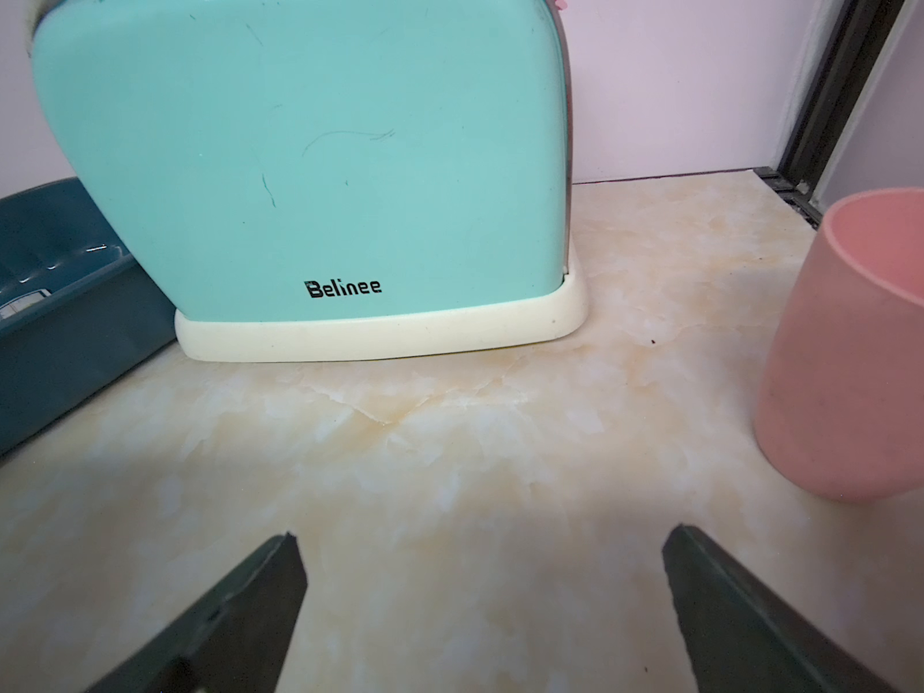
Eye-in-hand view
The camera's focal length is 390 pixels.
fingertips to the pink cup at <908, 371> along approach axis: 4 cm
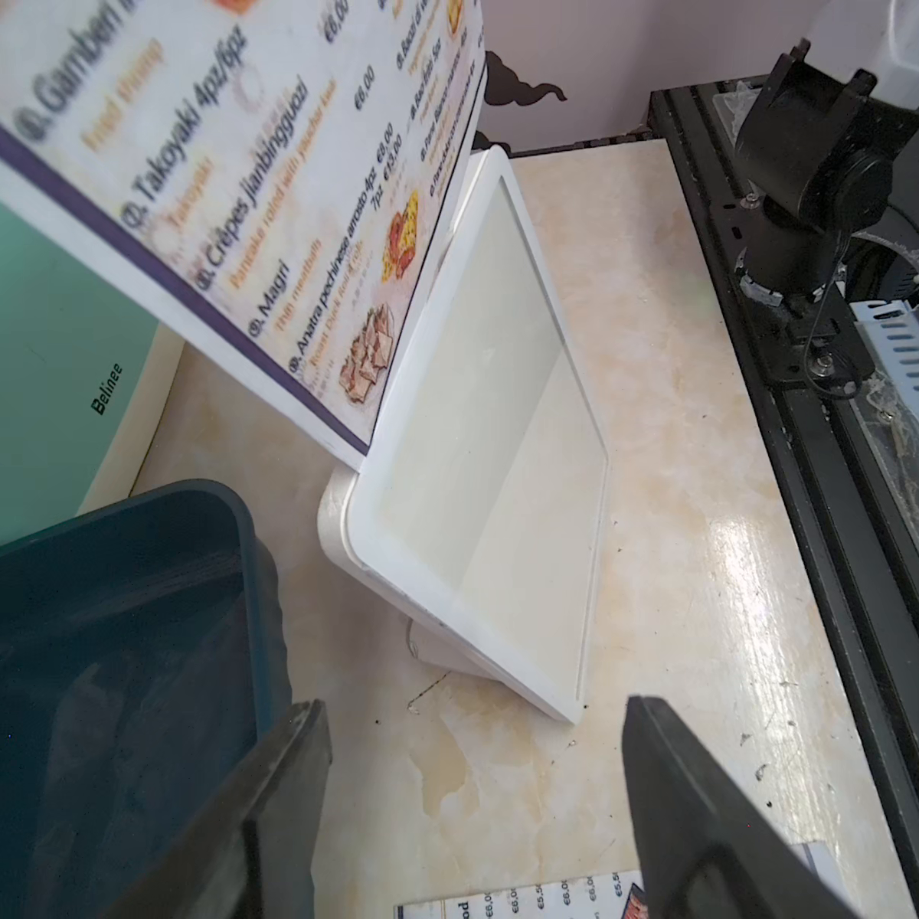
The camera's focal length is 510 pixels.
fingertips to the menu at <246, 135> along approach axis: 5 cm
